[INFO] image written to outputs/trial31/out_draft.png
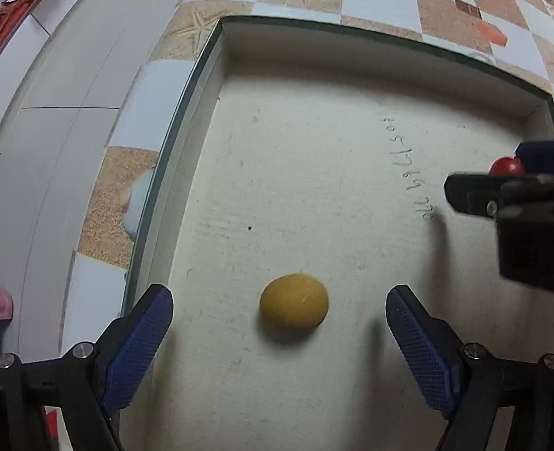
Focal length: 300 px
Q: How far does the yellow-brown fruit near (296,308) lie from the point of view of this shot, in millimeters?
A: 113
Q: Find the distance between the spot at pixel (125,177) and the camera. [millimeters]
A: 153
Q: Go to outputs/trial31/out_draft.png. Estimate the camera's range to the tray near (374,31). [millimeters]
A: 129
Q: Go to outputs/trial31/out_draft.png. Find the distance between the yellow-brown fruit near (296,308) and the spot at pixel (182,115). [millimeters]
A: 95
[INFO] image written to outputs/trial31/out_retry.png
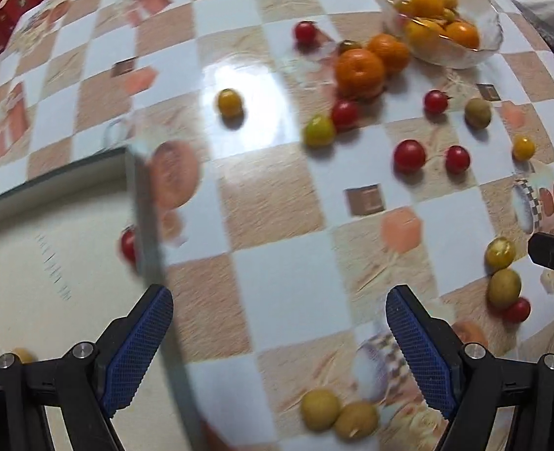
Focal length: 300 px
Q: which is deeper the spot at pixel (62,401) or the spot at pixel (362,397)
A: spot at pixel (362,397)
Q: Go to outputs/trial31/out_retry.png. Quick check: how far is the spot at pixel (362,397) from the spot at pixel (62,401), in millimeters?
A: 173
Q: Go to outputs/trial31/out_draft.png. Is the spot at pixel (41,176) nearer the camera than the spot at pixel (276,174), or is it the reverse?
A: spot at pixel (276,174)
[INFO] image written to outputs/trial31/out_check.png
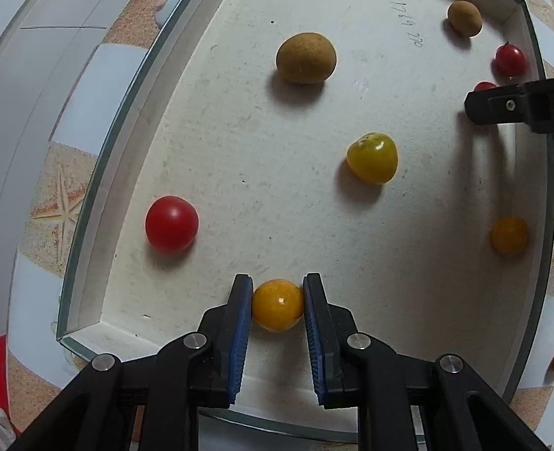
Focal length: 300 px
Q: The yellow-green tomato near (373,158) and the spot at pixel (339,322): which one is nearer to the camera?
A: spot at pixel (339,322)
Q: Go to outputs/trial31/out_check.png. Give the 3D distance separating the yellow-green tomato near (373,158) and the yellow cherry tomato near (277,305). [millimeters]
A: 69
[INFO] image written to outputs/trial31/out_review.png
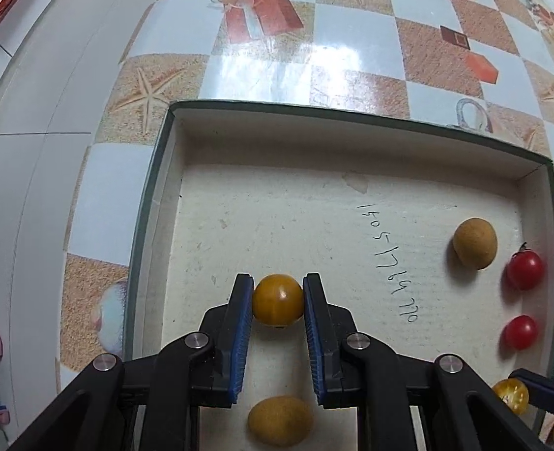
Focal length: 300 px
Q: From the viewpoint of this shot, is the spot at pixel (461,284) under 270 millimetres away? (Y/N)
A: Y
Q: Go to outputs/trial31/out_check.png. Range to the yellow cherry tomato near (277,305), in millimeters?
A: 108
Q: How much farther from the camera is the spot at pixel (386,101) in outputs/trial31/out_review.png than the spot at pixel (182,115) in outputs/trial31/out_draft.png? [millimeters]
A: 37
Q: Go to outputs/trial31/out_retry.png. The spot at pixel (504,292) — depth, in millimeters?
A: 159
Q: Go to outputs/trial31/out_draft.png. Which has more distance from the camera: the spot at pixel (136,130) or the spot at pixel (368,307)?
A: spot at pixel (136,130)
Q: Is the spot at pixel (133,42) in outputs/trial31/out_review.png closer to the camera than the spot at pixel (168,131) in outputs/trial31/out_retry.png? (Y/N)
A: Y
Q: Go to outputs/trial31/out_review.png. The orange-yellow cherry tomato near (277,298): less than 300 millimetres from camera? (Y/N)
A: Y
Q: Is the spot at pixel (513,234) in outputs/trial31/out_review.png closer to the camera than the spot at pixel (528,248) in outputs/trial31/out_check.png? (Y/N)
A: N
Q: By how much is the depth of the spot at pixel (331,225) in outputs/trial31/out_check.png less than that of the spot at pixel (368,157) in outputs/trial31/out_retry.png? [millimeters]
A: 70
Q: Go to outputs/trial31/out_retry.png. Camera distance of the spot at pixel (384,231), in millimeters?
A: 191
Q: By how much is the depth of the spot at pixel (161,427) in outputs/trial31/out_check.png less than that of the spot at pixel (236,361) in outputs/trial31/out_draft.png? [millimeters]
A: 85
